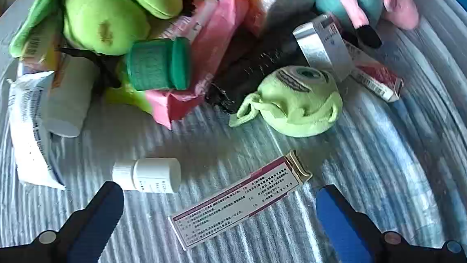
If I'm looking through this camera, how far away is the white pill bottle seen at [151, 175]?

About 17.8 centimeters.

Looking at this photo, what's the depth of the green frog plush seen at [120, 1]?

Around 18.6 centimeters.

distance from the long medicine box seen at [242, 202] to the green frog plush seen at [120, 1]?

Around 19.3 centimeters.

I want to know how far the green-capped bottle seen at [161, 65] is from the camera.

About 17.1 centimeters.

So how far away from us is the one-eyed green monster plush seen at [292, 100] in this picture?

The one-eyed green monster plush seen at [292, 100] sits about 17.1 centimeters away.

